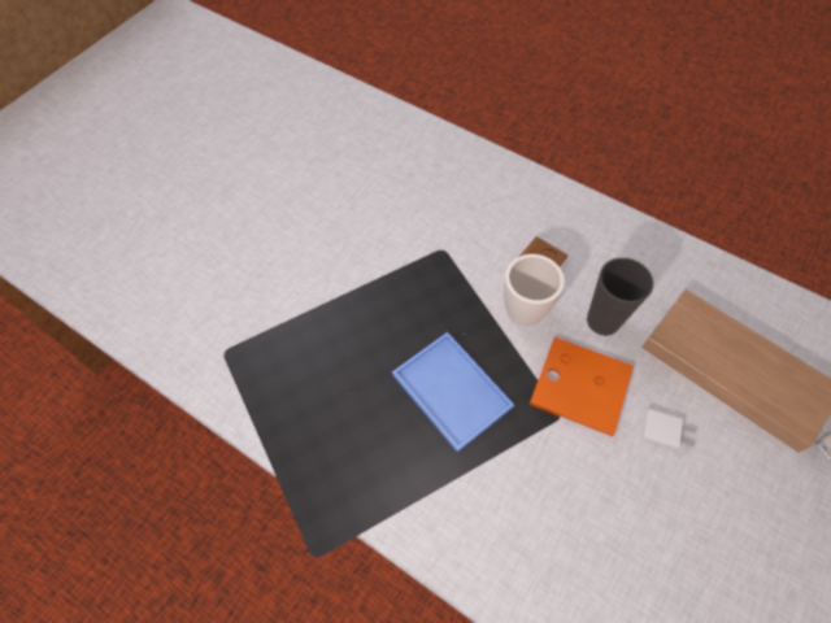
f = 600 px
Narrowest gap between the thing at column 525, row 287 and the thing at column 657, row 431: 6.9 inches
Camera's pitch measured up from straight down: 29°
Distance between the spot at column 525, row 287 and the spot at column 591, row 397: 7.0 inches
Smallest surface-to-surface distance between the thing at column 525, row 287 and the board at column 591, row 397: 1.1 inches
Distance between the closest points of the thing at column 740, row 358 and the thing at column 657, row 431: 2.4 inches
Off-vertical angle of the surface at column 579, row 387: 90°
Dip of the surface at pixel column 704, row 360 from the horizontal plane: 0°
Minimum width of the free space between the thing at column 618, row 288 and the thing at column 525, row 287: 1.6 inches
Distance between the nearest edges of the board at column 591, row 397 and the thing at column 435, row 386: 0.9 inches
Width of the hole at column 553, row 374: 0.7 inches
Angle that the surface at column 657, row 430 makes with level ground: 1°
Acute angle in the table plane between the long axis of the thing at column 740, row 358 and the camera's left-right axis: 41°
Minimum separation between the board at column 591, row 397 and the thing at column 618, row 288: 1.2 inches
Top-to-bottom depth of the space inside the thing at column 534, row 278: 3.3 inches
